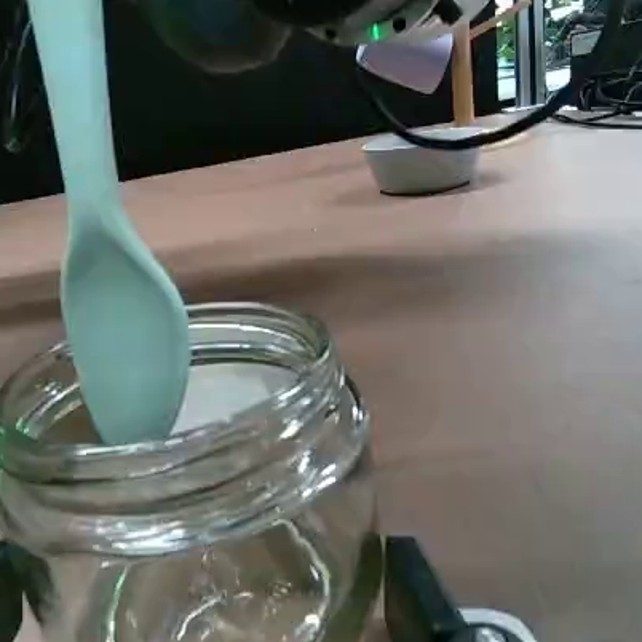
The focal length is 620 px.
For alignment with the pale green IKEA spoon at (106, 262), what lateral step should the arm take? (in cm)

The arm's lateral step to align the jaws with the pale green IKEA spoon at (106, 262) is 2 cm to the left.

what depth is the pale green IKEA spoon at (106, 262) at
(in cm)

The depth of the pale green IKEA spoon at (106, 262) is 13 cm.

by how far is the pale green IKEA spoon at (106, 262) above or below the gripper axis in the wrist cam image
(in cm)

In the end effector frame, the vertical misalignment between the approach axis and the pale green IKEA spoon at (106, 262) is 7 cm up.

